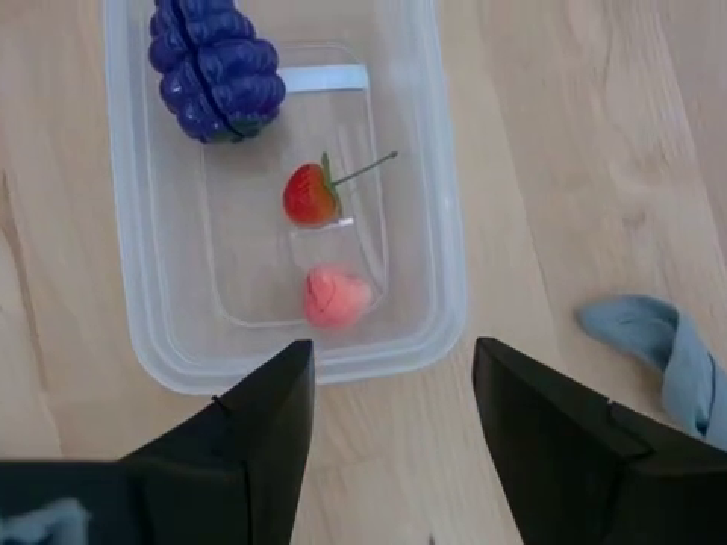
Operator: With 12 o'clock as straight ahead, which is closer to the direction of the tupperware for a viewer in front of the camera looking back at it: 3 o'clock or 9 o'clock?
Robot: 3 o'clock
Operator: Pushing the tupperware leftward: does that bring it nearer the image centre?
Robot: no
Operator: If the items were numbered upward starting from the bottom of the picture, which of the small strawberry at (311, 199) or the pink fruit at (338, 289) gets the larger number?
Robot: the small strawberry
